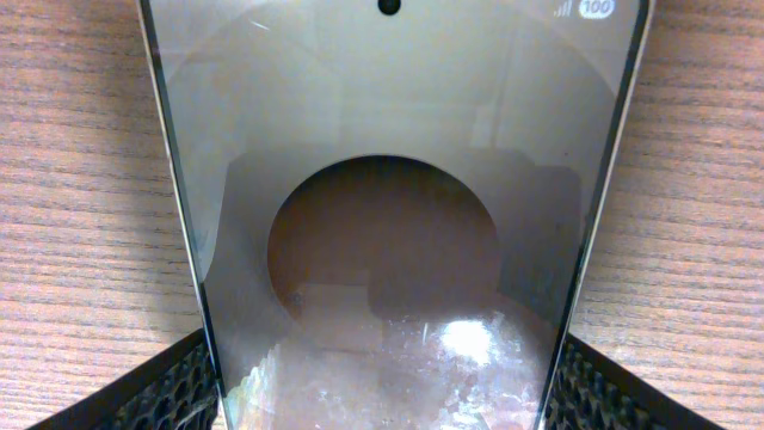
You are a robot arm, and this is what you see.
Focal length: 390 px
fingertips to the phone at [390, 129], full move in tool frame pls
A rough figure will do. Right: 0 centimeters, up: 6 centimeters, back: 0 centimeters
